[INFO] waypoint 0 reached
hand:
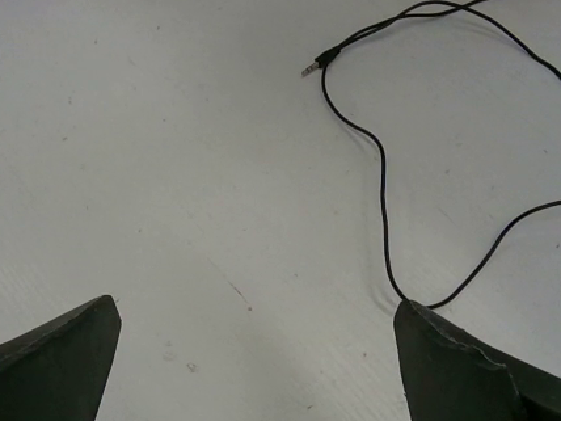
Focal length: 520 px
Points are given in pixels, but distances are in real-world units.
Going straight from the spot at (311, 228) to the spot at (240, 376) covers 101mm.
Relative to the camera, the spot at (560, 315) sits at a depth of 296mm.
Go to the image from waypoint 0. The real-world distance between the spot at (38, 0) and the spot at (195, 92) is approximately 169mm.
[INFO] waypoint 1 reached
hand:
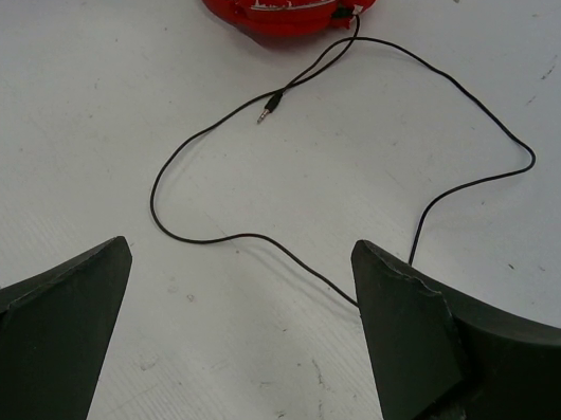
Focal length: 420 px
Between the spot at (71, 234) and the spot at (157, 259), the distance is 74mm.
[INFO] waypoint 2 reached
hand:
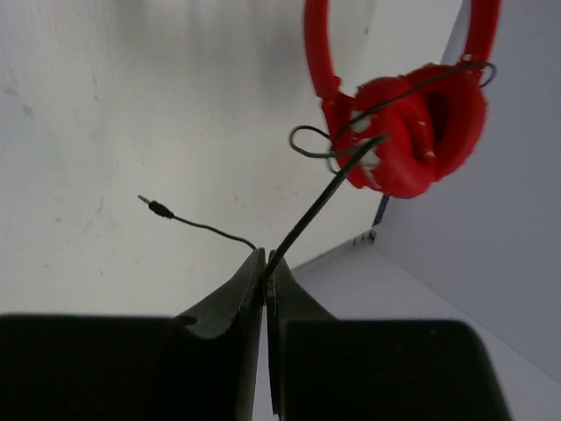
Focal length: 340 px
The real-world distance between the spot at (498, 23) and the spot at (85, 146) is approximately 576mm.
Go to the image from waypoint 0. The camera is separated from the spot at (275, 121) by 367mm.
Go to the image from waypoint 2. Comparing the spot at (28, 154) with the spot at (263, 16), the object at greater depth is the spot at (263, 16).
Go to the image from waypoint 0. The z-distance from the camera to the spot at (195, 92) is 381mm.
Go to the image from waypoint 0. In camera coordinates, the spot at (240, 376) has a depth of 287mm.
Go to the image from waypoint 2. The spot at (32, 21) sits 227mm from the camera.
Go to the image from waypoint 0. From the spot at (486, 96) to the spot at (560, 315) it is 160mm.
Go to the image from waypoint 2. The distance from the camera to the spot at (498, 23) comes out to 499mm.
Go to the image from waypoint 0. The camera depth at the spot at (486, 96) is 369mm.
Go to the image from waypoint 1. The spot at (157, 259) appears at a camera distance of 310mm.
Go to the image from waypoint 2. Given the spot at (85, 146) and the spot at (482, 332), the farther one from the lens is the spot at (482, 332).
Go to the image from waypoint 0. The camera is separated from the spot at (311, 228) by 328mm.
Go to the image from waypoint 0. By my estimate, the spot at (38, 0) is 432mm from the camera.
